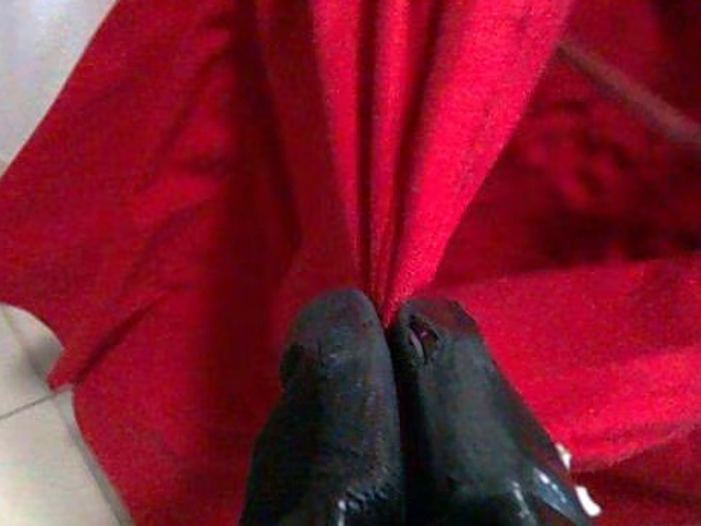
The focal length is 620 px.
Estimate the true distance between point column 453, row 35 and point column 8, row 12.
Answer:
roughly 839 millimeters
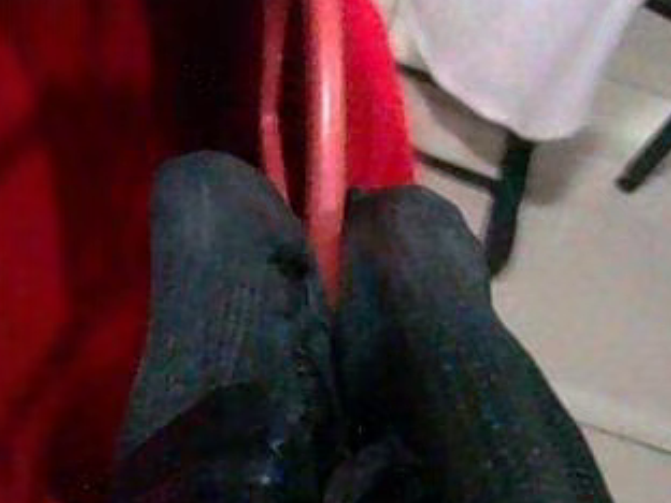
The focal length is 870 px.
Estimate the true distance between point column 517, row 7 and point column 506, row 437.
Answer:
roughly 894 millimeters
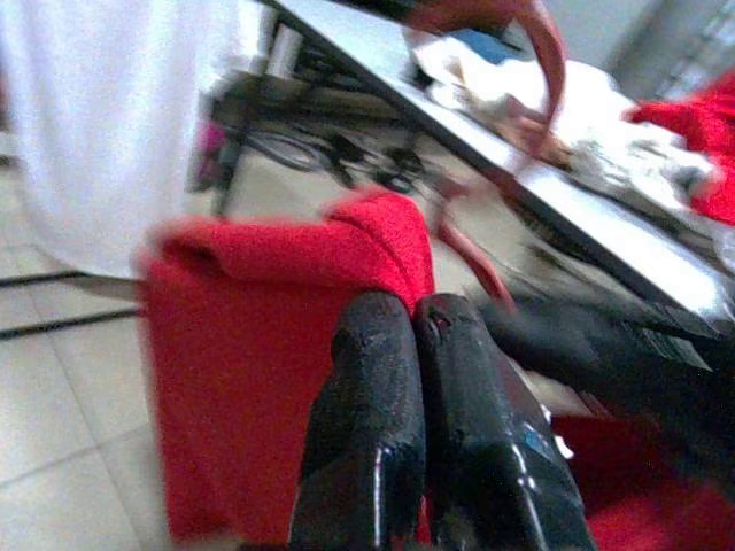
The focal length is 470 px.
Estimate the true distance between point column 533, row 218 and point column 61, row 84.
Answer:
roughly 740 millimeters
